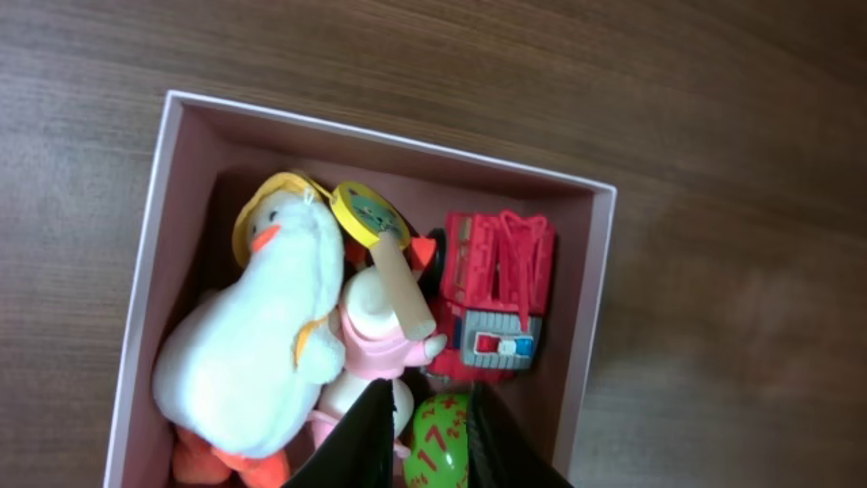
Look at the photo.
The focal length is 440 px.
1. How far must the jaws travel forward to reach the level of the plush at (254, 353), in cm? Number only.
7.9
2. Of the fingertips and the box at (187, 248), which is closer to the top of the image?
The box at (187, 248).
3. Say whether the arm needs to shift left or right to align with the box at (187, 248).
left
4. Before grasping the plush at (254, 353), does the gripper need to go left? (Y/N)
Y.
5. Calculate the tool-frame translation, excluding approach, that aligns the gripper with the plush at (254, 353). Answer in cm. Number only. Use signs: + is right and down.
-7.8, 5.4
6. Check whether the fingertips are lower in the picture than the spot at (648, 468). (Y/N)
N.
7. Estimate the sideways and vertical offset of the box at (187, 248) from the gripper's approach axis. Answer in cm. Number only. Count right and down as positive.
-11.7, 2.1
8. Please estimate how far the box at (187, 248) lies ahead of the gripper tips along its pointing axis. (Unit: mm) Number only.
114
